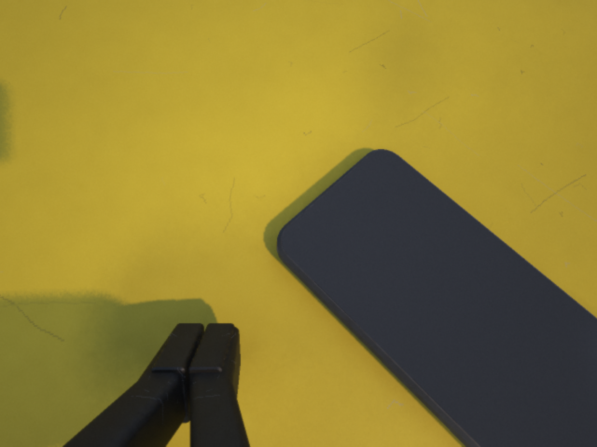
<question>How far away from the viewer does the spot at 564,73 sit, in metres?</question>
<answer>Approximately 0.209 m</answer>
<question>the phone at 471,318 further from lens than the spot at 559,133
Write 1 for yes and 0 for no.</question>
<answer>0</answer>
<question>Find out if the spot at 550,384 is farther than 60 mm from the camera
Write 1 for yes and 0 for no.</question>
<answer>1</answer>
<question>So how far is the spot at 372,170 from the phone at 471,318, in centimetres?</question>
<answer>Approximately 7.4 cm</answer>
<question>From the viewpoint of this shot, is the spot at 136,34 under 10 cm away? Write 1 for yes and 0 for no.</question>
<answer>0</answer>
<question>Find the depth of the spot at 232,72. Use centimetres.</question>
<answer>Approximately 18.5 cm</answer>
